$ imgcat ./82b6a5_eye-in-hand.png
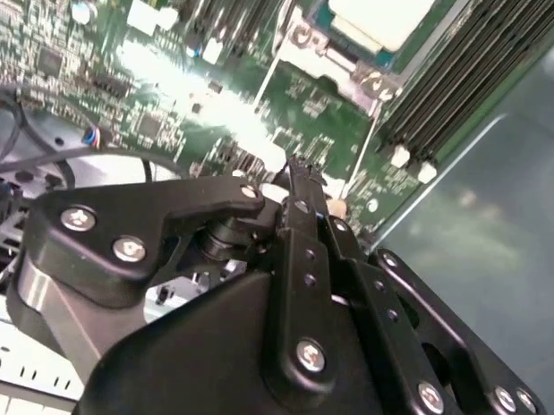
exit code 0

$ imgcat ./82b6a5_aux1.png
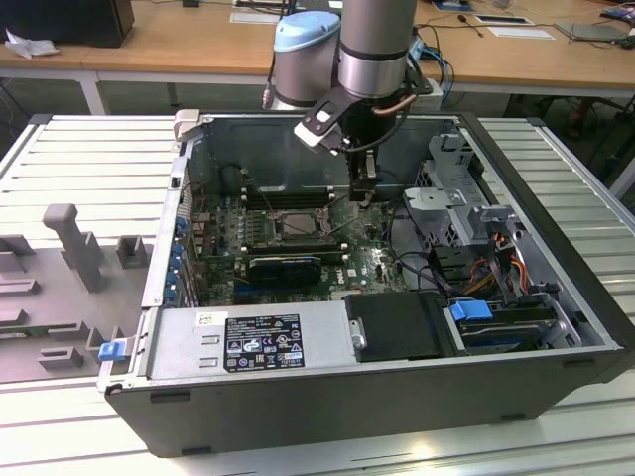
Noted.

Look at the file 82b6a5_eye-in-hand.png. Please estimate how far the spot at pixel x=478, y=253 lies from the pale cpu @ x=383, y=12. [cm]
12.3
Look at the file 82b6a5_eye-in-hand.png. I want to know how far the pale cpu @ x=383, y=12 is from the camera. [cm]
16.4
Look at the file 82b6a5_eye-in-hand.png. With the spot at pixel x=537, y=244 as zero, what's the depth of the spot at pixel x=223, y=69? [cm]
3.9
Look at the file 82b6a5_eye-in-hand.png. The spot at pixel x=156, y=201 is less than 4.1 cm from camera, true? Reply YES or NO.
NO
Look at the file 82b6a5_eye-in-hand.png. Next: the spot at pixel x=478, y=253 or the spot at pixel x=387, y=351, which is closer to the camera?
spot at pixel x=387, y=351
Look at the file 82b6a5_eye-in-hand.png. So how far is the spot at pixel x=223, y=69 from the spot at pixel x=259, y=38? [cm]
2.5
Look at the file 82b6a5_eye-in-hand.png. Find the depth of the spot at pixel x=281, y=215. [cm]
11.8
